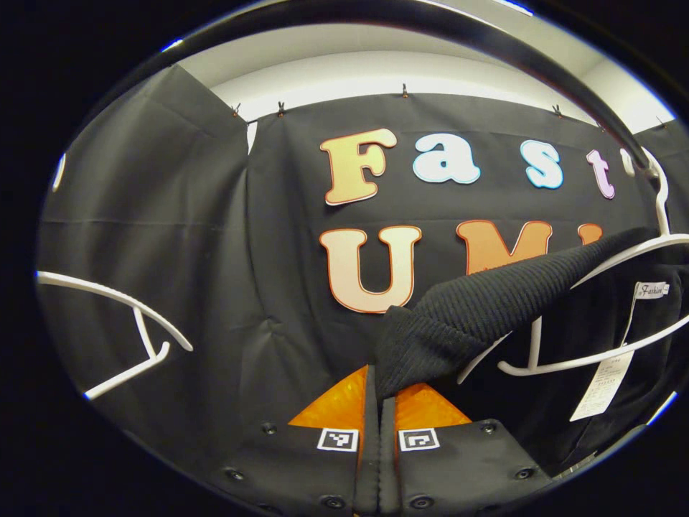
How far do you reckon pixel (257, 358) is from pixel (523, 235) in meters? 1.131 m
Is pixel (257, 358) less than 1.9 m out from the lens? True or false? true
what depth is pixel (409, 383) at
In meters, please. 0.100 m
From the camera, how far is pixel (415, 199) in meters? 0.760 m
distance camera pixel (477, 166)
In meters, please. 0.694 m
